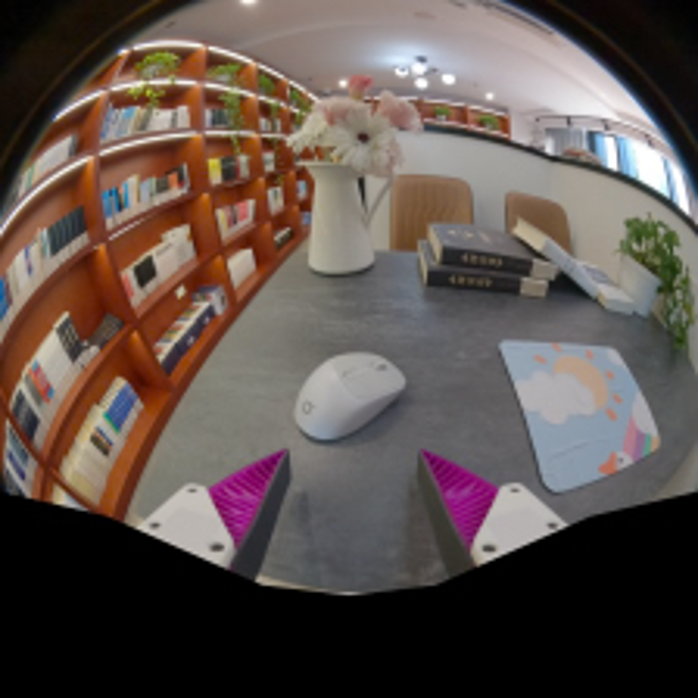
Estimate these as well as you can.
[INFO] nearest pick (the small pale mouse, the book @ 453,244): the small pale mouse
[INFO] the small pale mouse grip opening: 8.9 cm
